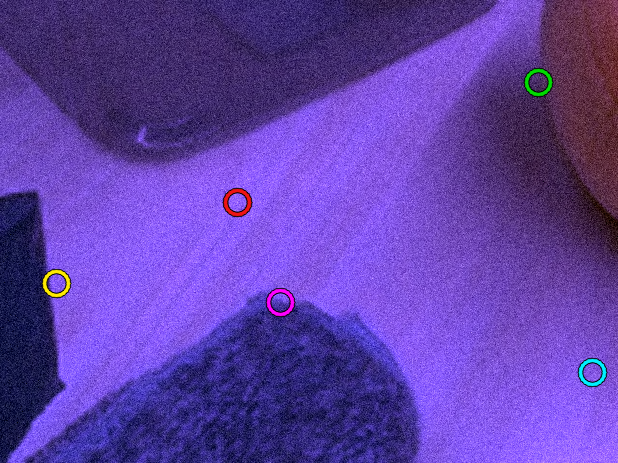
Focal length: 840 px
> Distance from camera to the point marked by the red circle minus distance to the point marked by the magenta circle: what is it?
1.5 inches
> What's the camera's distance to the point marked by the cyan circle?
9.2 inches
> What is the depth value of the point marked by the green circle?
12.5 inches
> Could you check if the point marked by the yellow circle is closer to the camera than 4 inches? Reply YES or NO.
NO
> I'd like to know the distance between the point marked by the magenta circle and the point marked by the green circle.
6.1 inches
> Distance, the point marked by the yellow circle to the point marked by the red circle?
2.3 inches
